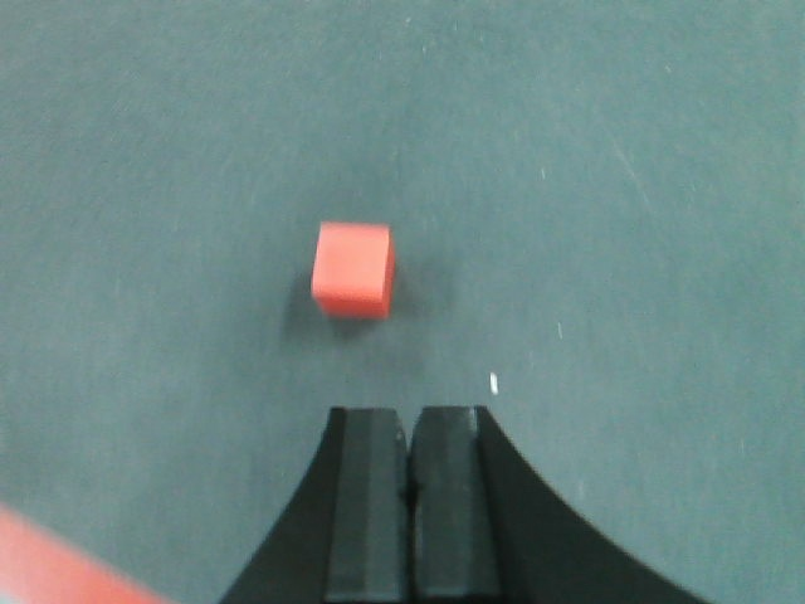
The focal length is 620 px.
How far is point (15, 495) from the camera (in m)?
0.303
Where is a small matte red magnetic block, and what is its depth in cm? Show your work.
Pixel: (354, 267)
Endpoints: (349, 316), (357, 223)
Size in the image = √((357 - 349)² + (316 - 223)²) = 93 px
Actual size ≈ 4.8 cm
Distance = focal length · actual size / size in the image = 620 · 4.8 / 93 = 32.0 cm
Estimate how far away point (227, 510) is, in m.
0.296
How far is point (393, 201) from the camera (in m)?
0.355
